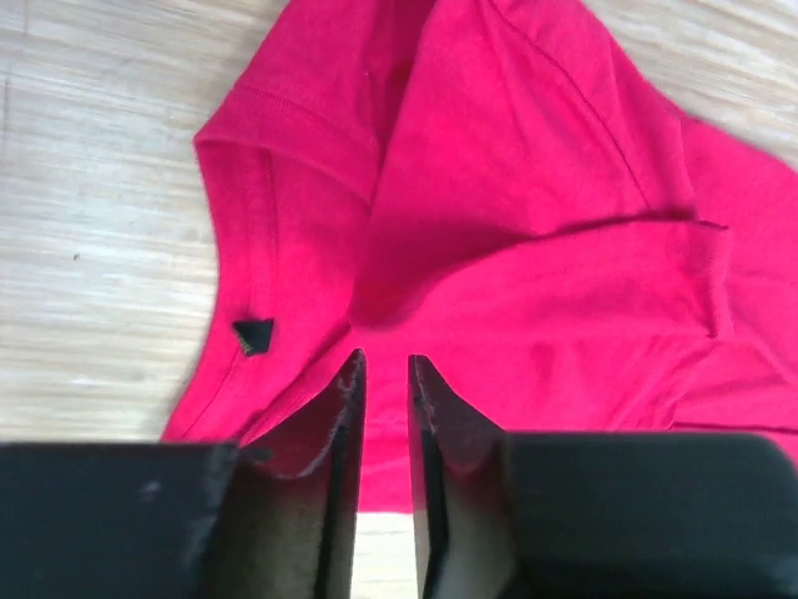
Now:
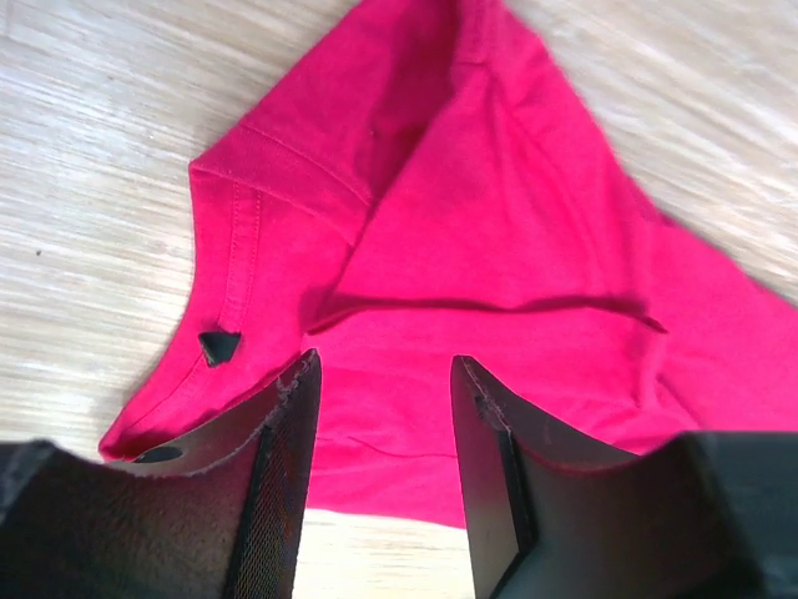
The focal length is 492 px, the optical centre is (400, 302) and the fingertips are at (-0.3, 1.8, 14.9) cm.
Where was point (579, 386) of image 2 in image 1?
[643, 318]
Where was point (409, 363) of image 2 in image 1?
[454, 323]
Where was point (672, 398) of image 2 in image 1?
[745, 324]
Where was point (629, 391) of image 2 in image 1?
[699, 317]
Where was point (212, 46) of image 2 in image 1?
[218, 13]
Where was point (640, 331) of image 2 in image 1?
[698, 235]
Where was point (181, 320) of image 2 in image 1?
[213, 311]
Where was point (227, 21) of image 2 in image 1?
out of view
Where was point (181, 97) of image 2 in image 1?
[195, 71]
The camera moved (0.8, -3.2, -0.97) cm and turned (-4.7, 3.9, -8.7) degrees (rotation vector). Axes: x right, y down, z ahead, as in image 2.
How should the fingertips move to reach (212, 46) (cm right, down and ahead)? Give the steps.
Match in image 1: (218, 13)
Lens distortion: small
With the camera's turn undone = (218, 13) rotated by (4.7, -3.9, 8.7) degrees = (221, -82)
Parallax in y = -82 - 46 = -128 px
Pixels from centre = -82 - 302 = -384 px
Depth = (focal length * move down - pixels from centre * move ahead) / parallax = (492 * (-3.2) - (-384) * (-0.97)) / (-128) = (-1574.4 - 372.48) / (-128) = -1946.88 / (-128) = 15.2 cm
Right of the camera = (x - centre x) * depth / focal length = (212 - 400) * 15.2 / 492 = -5.8 cm
Down from the camera = (y - centre y) * depth / focal length = (46 - 302) * 15.2 / 492 = -7.9 cm
From the fingertips = (right, down, depth) - fingertips = (-5.8, -7.9, 15.2) - (-0.3, 1.8, 14.9) = (-5.5, -9.7, 0.3) cm
Would closing now pinch that exact spot? no
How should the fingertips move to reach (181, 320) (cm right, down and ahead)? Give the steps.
Match in image 1: (213, 311)
Lens distortion: small
With the camera's turn undone = (213, 311) rotated by (4.7, -3.9, 8.7) degrees = (177, 238)
Parallax in y = 238 - 320 = -82 px
Pixels from centre = 238 - 302 = -64 px
Depth = (focal length * move down - pixels from centre * move ahead) / parallax = (492 * (-3.2) - (-64) * (-0.97)) / (-82) = (-1574.4 - 62.08) / (-82) = -1636.48 / (-82) = 20.0 cm
Right of the camera = (x - centre x) * depth / focal length = (181 - 400) * 20.0 / 492 = -8.9 cm
Down from the camera = (y - centre y) * depth / focal length = (320 - 302) * 20.0 / 492 = 0.7 cm
From the fingertips = (right, down, depth) - fingertips = (-8.9, 0.7, 20.0) - (-0.3, 1.8, 14.9) = (-8.6, -1.1, 5.1) cm
Would closing now pinch that exact spot? no
